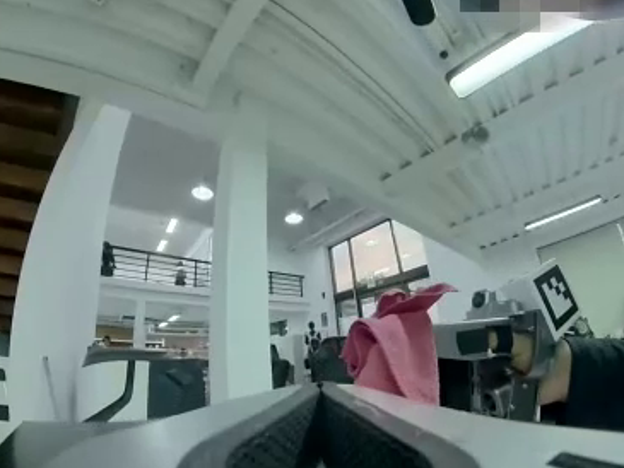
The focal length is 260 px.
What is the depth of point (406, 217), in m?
2.87
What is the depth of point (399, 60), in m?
1.34
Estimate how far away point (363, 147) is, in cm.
212.2
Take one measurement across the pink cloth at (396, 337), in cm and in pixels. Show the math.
Physical size ≈ 6.7 cm
Edge pixels: (349, 331), (433, 343)
Apparent size = √((433 - 349)² + (343 - 331)²) = 85 px
